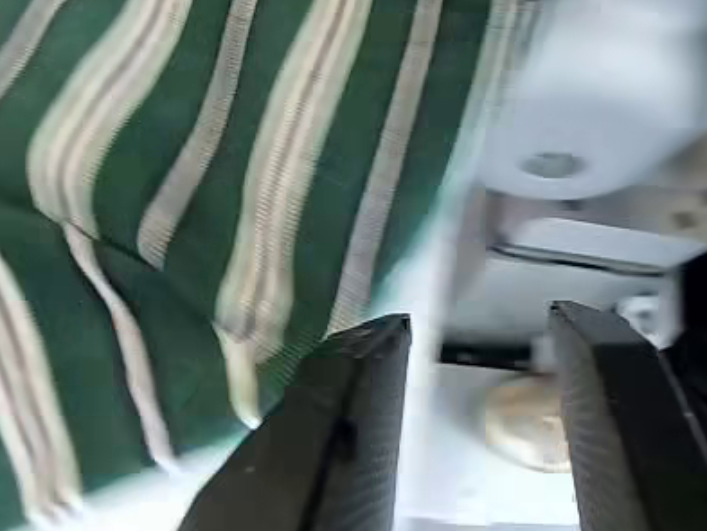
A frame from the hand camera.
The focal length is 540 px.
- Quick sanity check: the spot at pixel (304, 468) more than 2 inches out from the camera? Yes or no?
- yes
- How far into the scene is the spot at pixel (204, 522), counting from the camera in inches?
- 2.4 inches
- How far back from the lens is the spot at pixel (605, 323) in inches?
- 3.1 inches
